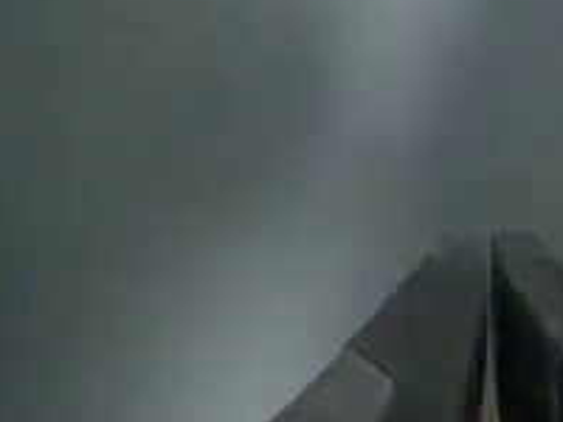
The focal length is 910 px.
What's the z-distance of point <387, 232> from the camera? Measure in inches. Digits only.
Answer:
10.3
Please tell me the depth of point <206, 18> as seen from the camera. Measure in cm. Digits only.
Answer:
25.1
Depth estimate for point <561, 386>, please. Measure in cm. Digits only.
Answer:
7.3
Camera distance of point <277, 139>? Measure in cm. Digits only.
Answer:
25.8
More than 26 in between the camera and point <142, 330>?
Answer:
No.
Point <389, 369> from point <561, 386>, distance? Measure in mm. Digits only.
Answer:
14
